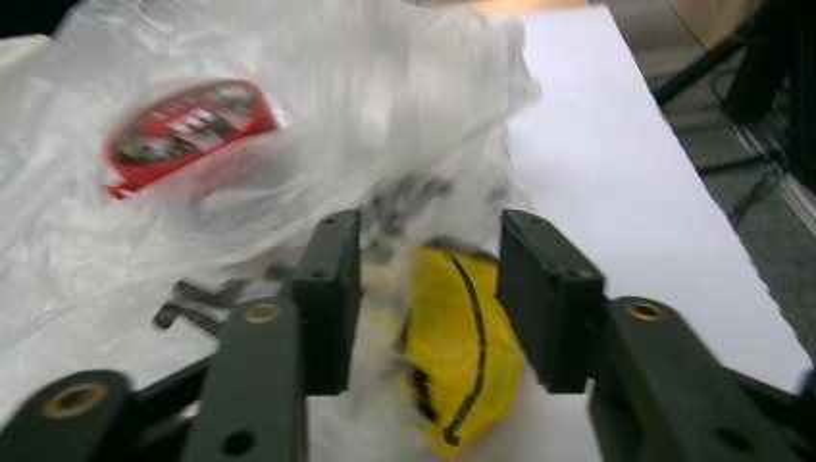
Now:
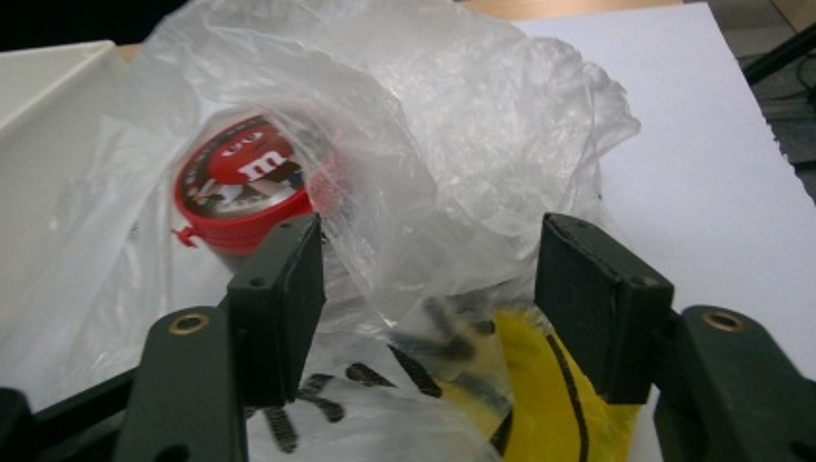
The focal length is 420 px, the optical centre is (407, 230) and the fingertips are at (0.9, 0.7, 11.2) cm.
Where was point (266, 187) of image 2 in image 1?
[196, 139]
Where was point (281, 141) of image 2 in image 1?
[215, 102]
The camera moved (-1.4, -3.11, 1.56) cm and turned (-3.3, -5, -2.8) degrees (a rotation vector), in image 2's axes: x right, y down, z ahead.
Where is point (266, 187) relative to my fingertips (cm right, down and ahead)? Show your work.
Match in image 1: (196, 139)
Lens distortion: small
Corrected for the turn = (196, 139) rotated by (3.3, 5, 2.8) degrees = (242, 108)
Parallax in y = 108 − 187 = -79 px
Pixels from centre = 108 − 230 = -122 px
Depth = (focal length × move down − pixels from centre × move ahead) / parallax = (420 × (-3.11) − (-122) × 1.56) / (-79) = (-1306.2 − (-190.32)) / (-79) = -1115.88 / (-79) = 14.1 cm
Right of the camera = (x − centre x) × depth / focal length = (266 − 407) × 14.1 / 420 = -4.7 cm
Down from the camera = (y − centre y) × depth / focal length = (187 − 230) × 14.1 / 420 = -1.4 cm
Offset = (right, down, depth) − fingertips = (-4.7, -1.4, 14.1) − (0.9, 0.7, 11.2) = (-5.6, -2.1, 2.9) cm
Between the fingers? no
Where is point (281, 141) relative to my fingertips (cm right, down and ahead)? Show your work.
Match in image 1: (215, 102)
Lens distortion: small
Corrected for the turn = (215, 102) rotated by (3.3, 5, 2.8) degrees = (261, 72)
Parallax in y = 72 − 141 = -69 px
Pixels from centre = 72 − 230 = -158 px
Depth = (focal length × move down − pixels from centre × move ahead) / parallax = (420 × (-3.11) − (-158) × 1.56) / (-69) = (-1306.2 − (-246.48)) / (-69) = -1059.72 / (-69) = 15.4 cm
Right of the camera = (x − centre x) × depth / focal length = (281 − 407) × 15.4 / 420 = -4.6 cm
Down from the camera = (y − centre y) × depth / focal length = (141 − 230) × 15.4 / 420 = -3.3 cm
Offset = (right, down, depth) − fingertips = (-4.6, -3.3, 15.4) − (0.9, 0.7, 11.2) = (-5.5, -4.0, 4.2) cm
Between the fingers? no
